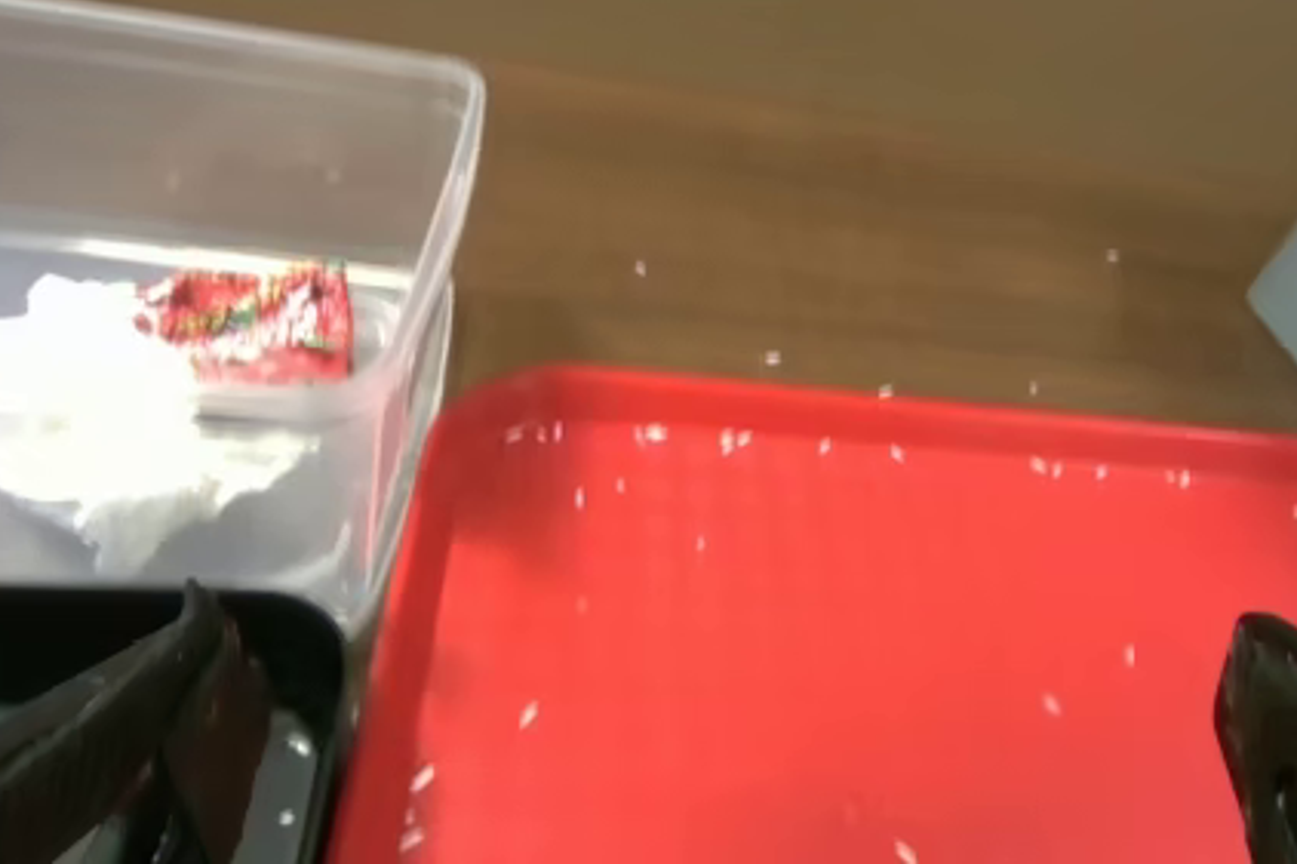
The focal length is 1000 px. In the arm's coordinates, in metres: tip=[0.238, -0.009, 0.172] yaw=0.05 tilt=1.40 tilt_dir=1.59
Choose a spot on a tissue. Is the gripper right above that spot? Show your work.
Tissue: at (109, 422)
Spot straight below the gripper: below the image
Error right in the image ≈ -0.129 m
Error up in the image ≈ 0.110 m
Image right, in the arm's axes = (cos(yaw), sin(yaw)) = (cos(0.05), sin(0.05)) = (0.999, 0.050)
Image up, in the arm's axes = (-sin(yaw), cos(yaw)) = (-0.050, 0.999)
Move = error right * image right + error up * image up = -0.129 * (0.999, 0.050) + 0.110 * (-0.050, 0.999) = (-0.134, 0.103) m
Target = tip + move = (0.238, -0.009) + (-0.134, 0.103) = (0.104, 0.094) m
Length of the move = sqrt((-0.134)^2 + 0.103^2) = 0.169 m
Lined up (within 0.02 m)? 0.169 >= 0.02, so no
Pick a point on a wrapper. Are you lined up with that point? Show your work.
Wrapper: at (244, 318)
Spot straight below the gripper: below the image
Error right in the image ≈ -0.149 m
Error up in the image ≈ 0.225 m
Image right, in the arm's axes = (cos(yaw), sin(yaw)) = (cos(0.05), sin(0.05)) = (0.999, 0.050)
Image up, in the arm's axes = (-sin(yaw), cos(yaw)) = (-0.050, 0.999)
Move = error right * image right + error up * image up = -0.149 * (0.999, 0.050) + 0.225 * (-0.050, 0.999) = (-0.160, 0.217) m
Target = tip + move = (0.238, -0.009) + (-0.160, 0.217) = (0.078, 0.208) m
Length of the move = sqrt((-0.160)^2 + 0.217^2) = 0.270 m
Lined up (within 0.02 m)? 0.270 >= 0.02, so no
